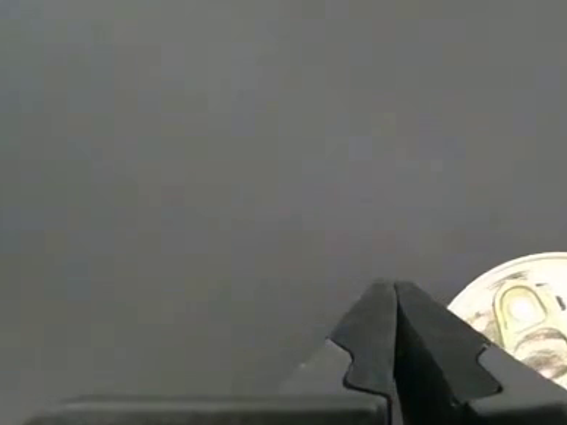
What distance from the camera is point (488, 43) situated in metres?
0.191

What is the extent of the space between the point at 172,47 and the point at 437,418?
0.202 metres

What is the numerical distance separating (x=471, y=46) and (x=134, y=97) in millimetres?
149

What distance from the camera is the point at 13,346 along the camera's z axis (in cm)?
20.9

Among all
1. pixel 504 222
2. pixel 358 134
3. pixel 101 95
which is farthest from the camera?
pixel 101 95

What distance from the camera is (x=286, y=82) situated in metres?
0.207

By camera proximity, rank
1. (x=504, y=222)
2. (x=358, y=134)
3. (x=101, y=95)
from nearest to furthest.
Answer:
(x=504, y=222) → (x=358, y=134) → (x=101, y=95)

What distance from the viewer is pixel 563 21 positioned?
0.610 ft

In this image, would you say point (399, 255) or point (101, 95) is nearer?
point (399, 255)

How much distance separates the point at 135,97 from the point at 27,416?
0.138 meters

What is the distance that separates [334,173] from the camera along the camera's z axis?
19.4cm

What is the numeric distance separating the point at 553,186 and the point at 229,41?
0.152 meters

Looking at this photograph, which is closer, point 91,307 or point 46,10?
point 91,307

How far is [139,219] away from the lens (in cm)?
20.9

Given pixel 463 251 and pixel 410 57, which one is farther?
pixel 410 57

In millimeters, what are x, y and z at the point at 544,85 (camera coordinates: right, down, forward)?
(108, -53, 182)

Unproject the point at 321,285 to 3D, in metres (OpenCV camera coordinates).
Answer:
(0.016, 0.029, 0.186)

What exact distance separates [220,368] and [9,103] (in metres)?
0.156

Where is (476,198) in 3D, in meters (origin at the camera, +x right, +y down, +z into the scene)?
(0.077, -0.006, 0.179)

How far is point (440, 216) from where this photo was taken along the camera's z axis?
0.594ft

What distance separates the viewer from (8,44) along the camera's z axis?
0.242 meters

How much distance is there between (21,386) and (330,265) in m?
0.133

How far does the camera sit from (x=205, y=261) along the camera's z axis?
19.8 centimetres
